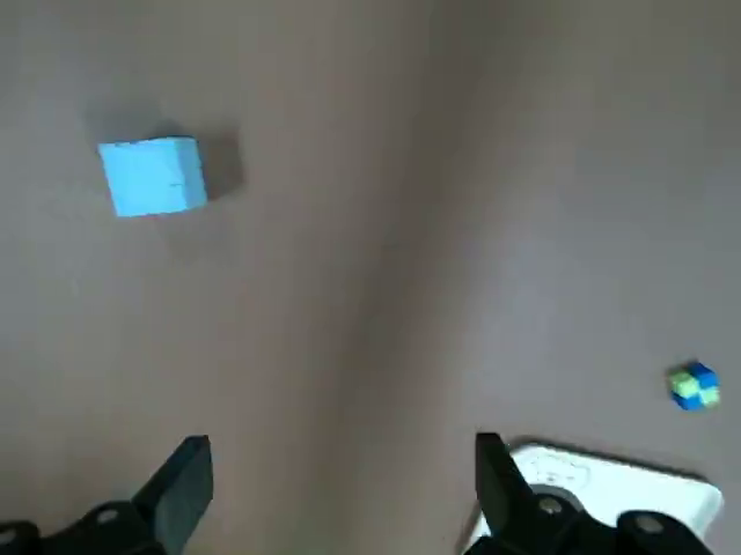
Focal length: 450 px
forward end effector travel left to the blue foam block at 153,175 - 22.9 cm
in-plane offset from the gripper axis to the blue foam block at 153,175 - 17.4 cm to the left; 11.6 cm up
